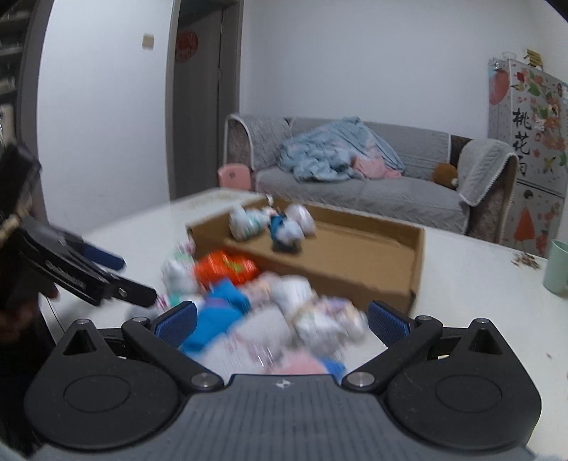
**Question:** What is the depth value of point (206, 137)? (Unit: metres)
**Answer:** about 2.16 metres

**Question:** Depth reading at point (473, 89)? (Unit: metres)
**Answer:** about 1.25 metres

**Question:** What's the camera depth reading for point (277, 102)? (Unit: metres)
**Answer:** about 1.96 metres

